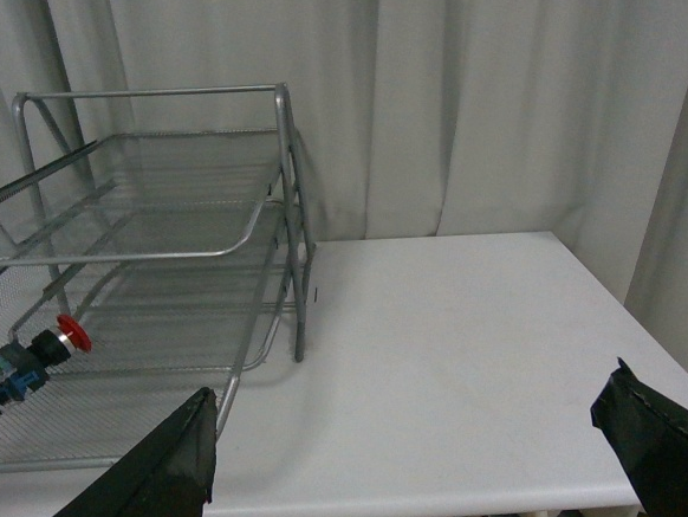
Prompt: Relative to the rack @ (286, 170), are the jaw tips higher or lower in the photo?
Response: lower

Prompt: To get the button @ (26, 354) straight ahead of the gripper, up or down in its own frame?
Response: down

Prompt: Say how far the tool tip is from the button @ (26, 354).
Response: 14.3 inches

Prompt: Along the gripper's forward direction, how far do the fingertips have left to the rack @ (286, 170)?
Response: 15.3 inches

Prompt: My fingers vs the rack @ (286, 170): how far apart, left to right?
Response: left 2.9 inches

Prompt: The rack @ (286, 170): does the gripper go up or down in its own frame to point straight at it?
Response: down

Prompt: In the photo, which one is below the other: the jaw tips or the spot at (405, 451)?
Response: the spot at (405, 451)

